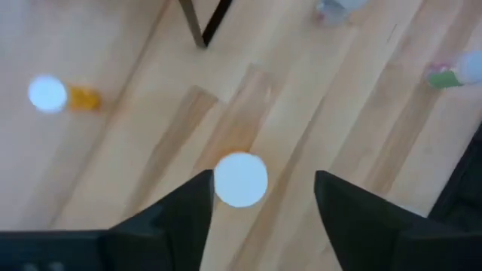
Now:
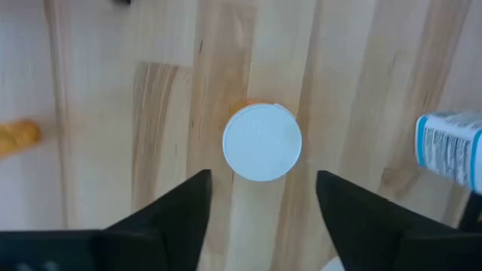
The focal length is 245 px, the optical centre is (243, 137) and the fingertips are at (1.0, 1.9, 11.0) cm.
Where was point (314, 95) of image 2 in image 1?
[300, 158]
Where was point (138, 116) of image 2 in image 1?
[175, 120]
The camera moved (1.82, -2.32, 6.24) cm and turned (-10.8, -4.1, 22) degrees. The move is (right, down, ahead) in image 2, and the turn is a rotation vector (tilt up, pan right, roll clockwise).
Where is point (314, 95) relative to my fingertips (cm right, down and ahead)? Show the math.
In image 1: (300, 158)
Lens distortion: small
Corrected for the turn = (300, 158) rotated by (10.8, 4.1, -22) degrees = (314, 86)
Disparity in y = 86 - 95 = -9 px, too small to triangulate
Depth ~ 19.3 cm
Right of the camera = (x - centre x) * depth / focal length = (314 - 243) * 19.3 / 245 = 5.6 cm
Down from the camera = (y - centre y) * depth / focal length = (95 - 137) * 19.3 / 245 = -3.3 cm
From the fingertips = (right, down, depth) - fingertips = (5.6, -3.3, 19.3) - (1.0, 1.9, 11.0) = (4.6, -5.2, 8.3) cm
Between the fingers? no
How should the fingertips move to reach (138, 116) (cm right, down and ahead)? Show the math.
In image 1: (175, 120)
Lens distortion: small
Corrected for the turn = (175, 120) rotated by (10.8, 4.1, -22) degrees = (182, 98)
Disparity in x = 182 - 138 = 44 px
Pixels from centre = 182 - 243 = -61 px
Depth = (focal length * move right - pixels from centre * move ahead) / disparity = (245 * 1.82 - (-61) * 6.24) / 44 = (445.9 - (-380.64)) / 44 = 826.54 / 44 = 18.8 cm
Right of the camera = (x - centre x) * depth / focal length = (138 - 243) * 18.8 / 245 = -8.1 cm
Down from the camera = (y - centre y) * depth / focal length = (116 - 137) * 18.8 / 245 = -1.6 cm
From the fingertips = (right, down, depth) - fingertips = (-8.1, -1.6, 18.8) - (1.0, 1.9, 11.0) = (-9.1, -3.5, 7.8) cm
Between the fingers? no
